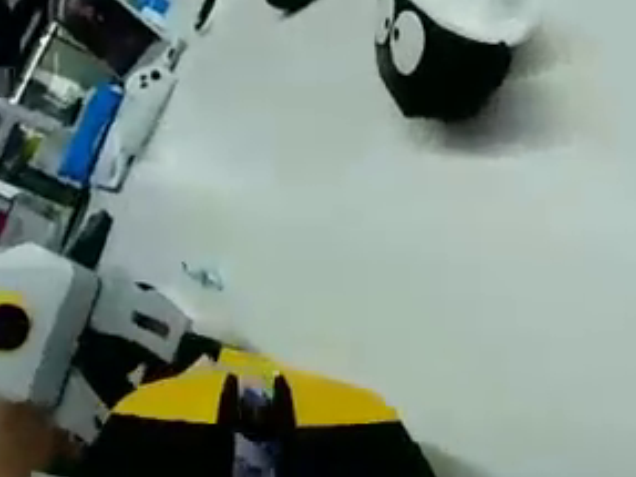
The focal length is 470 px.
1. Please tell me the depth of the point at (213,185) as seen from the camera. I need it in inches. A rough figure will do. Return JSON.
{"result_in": 13}
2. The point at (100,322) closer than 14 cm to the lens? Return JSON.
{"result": false}
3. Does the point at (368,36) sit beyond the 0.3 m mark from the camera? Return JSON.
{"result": false}
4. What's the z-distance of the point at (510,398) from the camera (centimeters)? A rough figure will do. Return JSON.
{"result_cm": 11}
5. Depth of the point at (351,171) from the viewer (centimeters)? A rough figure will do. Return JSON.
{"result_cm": 21}
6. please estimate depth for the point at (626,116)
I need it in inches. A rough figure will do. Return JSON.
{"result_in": 4}
